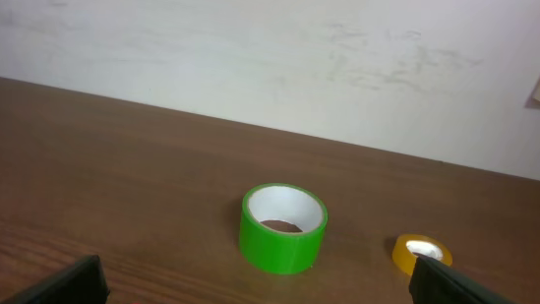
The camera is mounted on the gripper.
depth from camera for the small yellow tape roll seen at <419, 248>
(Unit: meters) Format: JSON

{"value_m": 0.362}

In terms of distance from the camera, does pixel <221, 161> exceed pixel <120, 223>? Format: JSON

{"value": true}

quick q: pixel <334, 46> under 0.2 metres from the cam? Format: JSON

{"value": false}

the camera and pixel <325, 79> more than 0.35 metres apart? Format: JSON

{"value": true}

